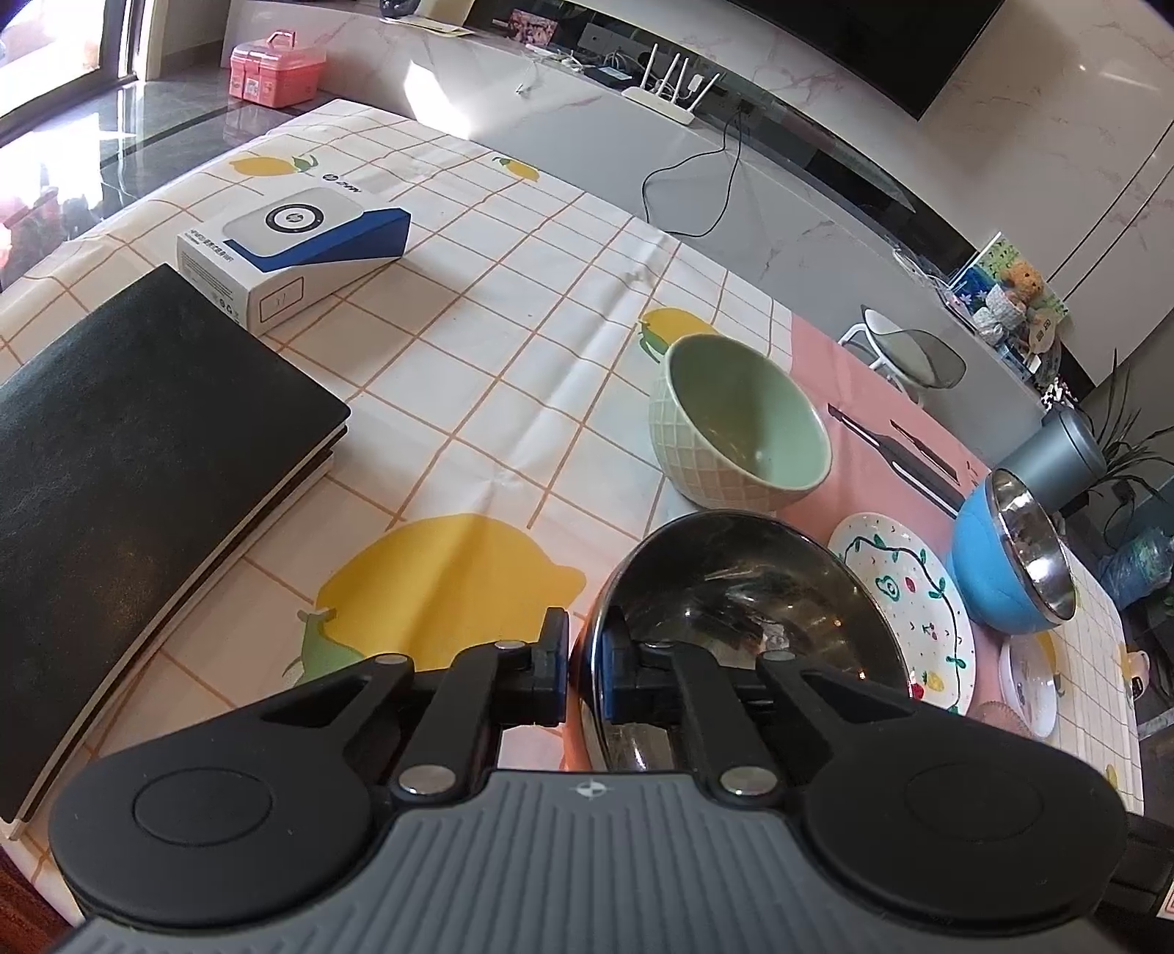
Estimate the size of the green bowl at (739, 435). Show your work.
True size ~ 9.0 cm
Opposite edges: (670, 348), (788, 504)
Size in pixels = sqrt((788 - 670)**2 + (504 - 348)**2) = 196 px
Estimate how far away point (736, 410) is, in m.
0.289
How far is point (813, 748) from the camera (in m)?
0.069
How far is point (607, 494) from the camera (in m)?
0.254
